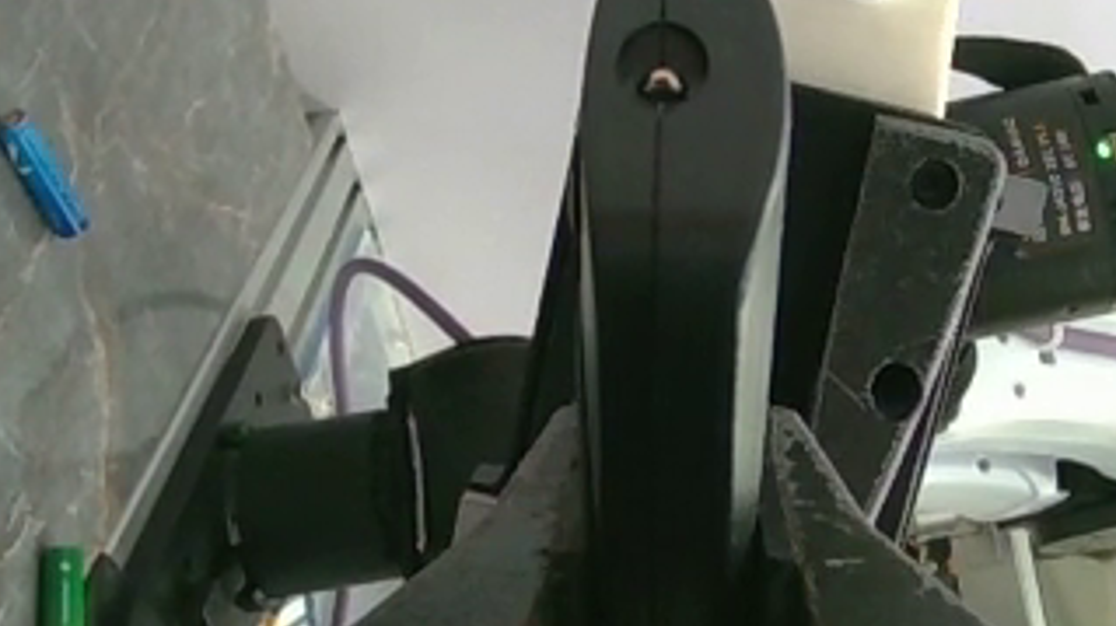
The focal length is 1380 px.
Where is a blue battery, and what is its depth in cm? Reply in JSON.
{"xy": [22, 141], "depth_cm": 39.9}
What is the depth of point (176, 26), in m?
0.55
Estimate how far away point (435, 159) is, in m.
0.77
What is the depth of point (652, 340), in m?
0.09
